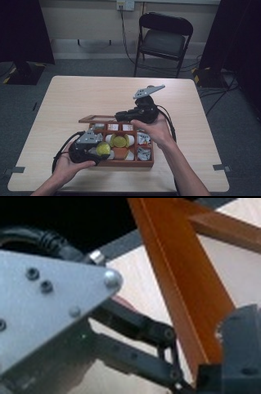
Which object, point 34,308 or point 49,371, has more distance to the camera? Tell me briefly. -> The more distant is point 49,371.
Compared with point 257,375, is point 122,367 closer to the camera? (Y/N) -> N
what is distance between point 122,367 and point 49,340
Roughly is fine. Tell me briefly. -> It's about 7 centimetres.
